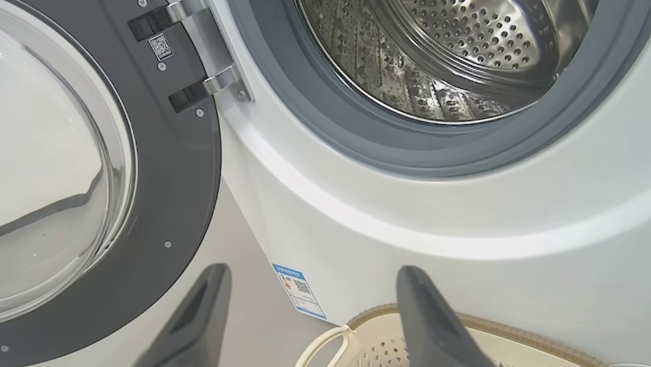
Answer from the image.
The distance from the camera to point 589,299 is 33.8cm.
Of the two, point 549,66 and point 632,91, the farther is point 549,66.
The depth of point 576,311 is 35.2cm.
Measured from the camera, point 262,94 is 45.6cm away.
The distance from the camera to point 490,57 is 65.8cm.
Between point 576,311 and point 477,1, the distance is 45.3cm.
